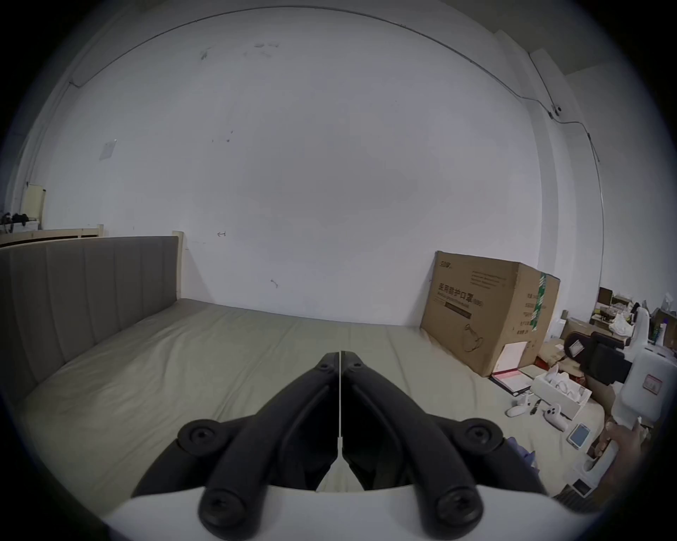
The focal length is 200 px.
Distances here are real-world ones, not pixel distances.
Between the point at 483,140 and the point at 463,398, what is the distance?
1.75m

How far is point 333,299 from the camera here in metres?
1.12

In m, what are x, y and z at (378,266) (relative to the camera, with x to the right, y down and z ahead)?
(0.226, -0.029, 1.134)

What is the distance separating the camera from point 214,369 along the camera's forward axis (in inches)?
19.26

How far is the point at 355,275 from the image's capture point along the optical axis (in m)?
1.12

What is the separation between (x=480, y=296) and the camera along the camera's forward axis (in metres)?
0.78

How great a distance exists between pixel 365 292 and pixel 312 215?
52.2 centimetres

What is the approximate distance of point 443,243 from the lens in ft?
3.84

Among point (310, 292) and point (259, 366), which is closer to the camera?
point (259, 366)

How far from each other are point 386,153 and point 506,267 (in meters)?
0.89

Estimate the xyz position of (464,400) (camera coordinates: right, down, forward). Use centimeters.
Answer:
(41.8, 43.1, 48.9)

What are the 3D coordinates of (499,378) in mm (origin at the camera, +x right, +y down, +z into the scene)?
(691, 460, 599)

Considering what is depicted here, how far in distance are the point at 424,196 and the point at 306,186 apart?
70.8 centimetres

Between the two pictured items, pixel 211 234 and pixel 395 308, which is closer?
pixel 211 234

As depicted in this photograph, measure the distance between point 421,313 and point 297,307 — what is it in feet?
2.57

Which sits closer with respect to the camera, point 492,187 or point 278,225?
point 278,225

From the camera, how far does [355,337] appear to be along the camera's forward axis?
3.036 ft

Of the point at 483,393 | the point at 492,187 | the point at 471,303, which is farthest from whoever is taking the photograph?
the point at 492,187

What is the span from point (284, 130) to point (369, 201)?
2.125 ft

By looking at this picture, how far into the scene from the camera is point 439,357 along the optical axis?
809 millimetres

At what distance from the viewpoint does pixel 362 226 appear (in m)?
1.09

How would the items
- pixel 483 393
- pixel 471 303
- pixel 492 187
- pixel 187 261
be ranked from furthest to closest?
pixel 492 187 > pixel 187 261 > pixel 471 303 > pixel 483 393

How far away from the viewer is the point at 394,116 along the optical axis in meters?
1.00
